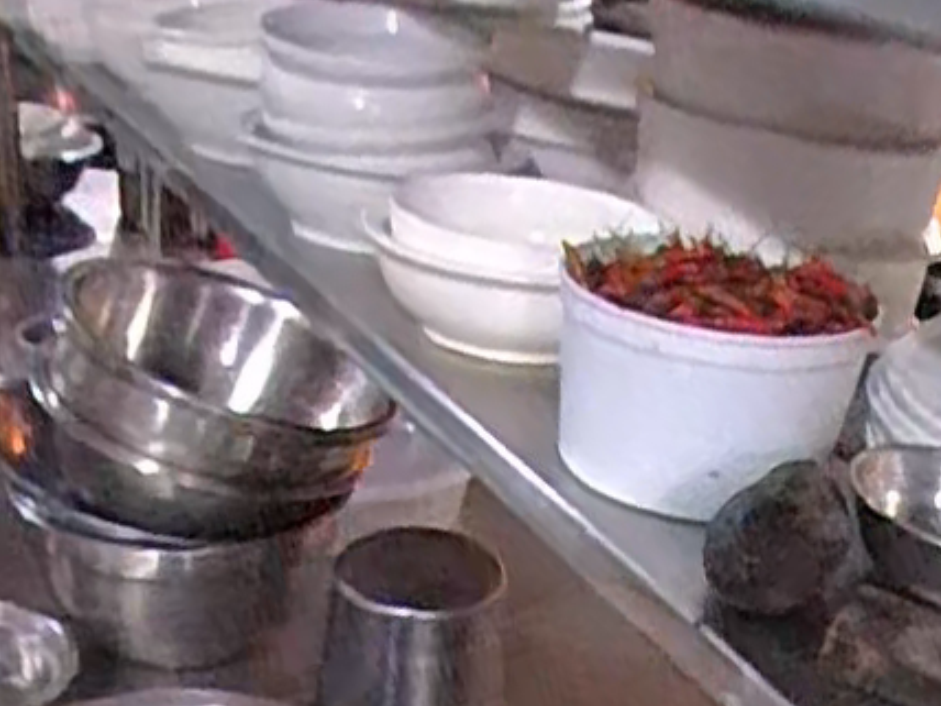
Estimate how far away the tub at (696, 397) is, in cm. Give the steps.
Opposite edges: (560, 343), (875, 343)
Physical span ~ 16.9 cm
Apparent span = 875 - 560 = 315 px
Focal length ~ 1400 px
Depth = focal length * physical span / apparent span = 1400 * 16.9 / 315 = 75.1 cm
